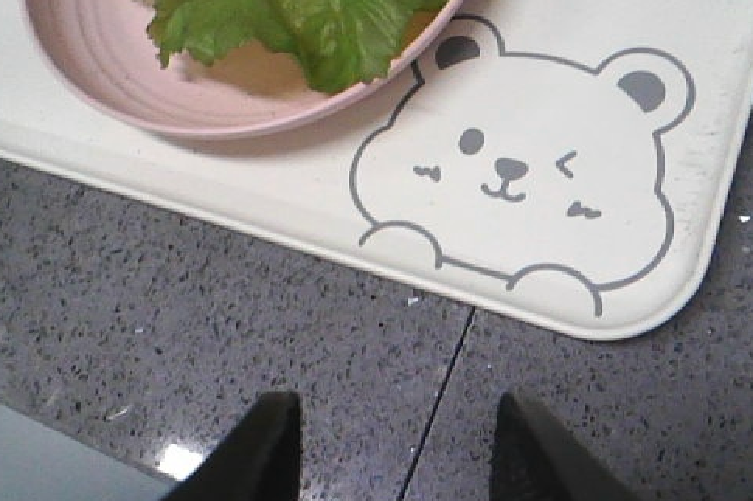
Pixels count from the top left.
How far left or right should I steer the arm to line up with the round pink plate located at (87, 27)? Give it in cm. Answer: left by 12.8
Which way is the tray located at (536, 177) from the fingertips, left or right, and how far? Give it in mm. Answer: right by 49
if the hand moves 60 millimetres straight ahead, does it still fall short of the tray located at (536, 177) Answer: Yes
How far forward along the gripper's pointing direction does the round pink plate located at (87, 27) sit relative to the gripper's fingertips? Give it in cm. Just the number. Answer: 23.4
